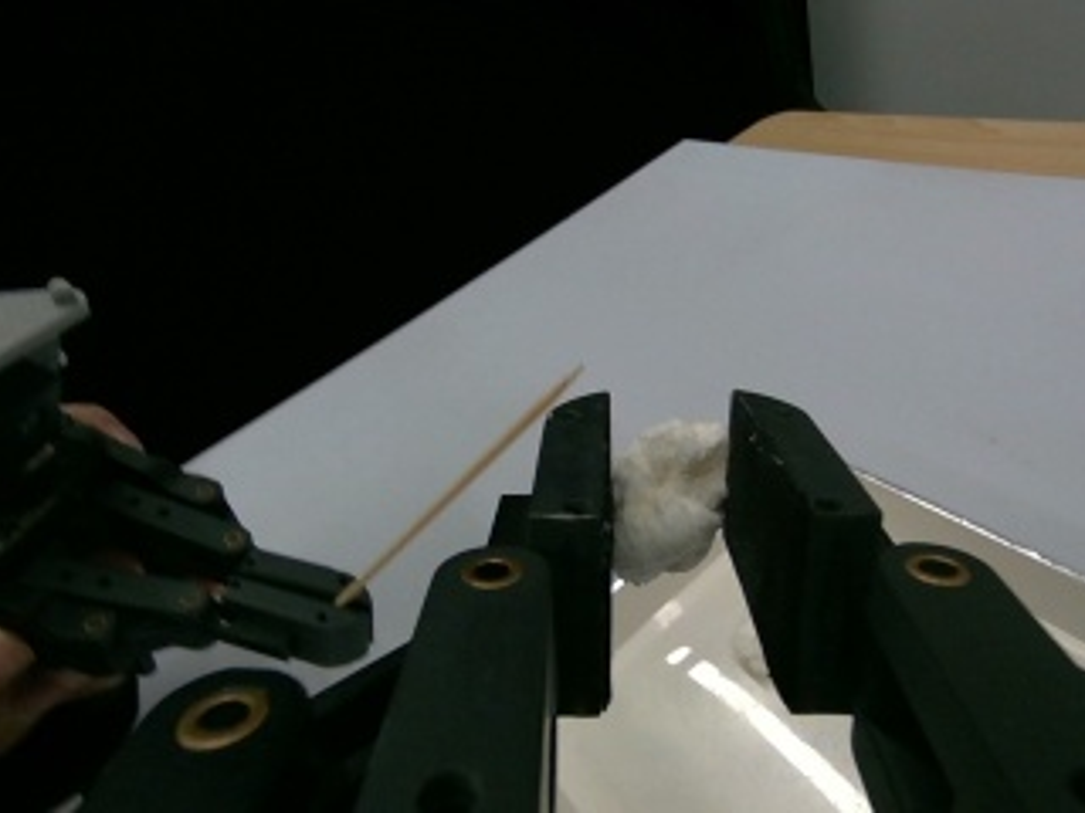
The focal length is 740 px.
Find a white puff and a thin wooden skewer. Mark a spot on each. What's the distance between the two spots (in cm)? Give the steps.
White puff: pixel (666, 475), depth ≈ 9.6 cm
Thin wooden skewer: pixel (476, 465), depth ≈ 34.5 cm
Difference across the image ≈ 7.2 cm
Depth difference = 34.5 - 9.6 = 24.9 cm
Total distance = sqrt(difference across the image^2 + depth difference^2) = sqrt(7.2^2 + 24.9^2) = 25.9 cm
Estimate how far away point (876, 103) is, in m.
1.347
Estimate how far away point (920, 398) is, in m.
0.288
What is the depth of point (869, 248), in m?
0.382
